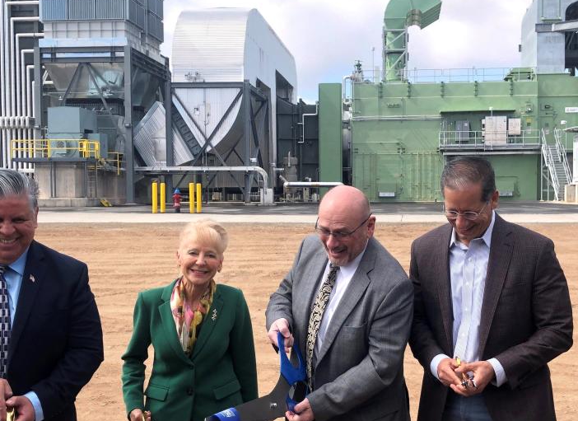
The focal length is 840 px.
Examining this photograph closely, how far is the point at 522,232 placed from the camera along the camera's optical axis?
330cm

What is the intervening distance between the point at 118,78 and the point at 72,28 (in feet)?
10.3

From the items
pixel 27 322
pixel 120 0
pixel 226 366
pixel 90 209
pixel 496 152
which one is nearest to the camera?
pixel 27 322

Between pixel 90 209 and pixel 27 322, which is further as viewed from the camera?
pixel 90 209

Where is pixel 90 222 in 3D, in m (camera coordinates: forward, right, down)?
(25.24, -5.88, 0.36)

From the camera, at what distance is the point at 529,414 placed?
3.18 m

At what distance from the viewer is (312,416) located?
129 inches

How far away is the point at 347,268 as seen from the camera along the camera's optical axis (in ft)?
11.3

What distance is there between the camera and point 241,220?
85.4 ft

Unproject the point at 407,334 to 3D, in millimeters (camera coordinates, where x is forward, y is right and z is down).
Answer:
(3317, 477, 498)

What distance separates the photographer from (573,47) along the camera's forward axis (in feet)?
176

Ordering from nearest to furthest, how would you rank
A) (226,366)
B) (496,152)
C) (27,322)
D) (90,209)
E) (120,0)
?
1. (27,322)
2. (226,366)
3. (90,209)
4. (120,0)
5. (496,152)

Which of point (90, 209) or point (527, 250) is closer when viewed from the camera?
point (527, 250)

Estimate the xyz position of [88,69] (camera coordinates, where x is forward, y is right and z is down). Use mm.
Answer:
(41872, -9719, -6817)

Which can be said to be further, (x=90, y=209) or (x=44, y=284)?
(x=90, y=209)

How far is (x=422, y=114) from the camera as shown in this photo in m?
49.7

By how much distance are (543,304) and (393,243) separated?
613 inches

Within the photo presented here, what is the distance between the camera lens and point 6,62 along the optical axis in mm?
48945

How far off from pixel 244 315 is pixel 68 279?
0.81 meters

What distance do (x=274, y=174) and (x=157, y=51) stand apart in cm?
930

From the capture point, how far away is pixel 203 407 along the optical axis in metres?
3.50

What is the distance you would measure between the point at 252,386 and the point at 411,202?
44404mm

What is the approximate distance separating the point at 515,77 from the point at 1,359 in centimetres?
5069
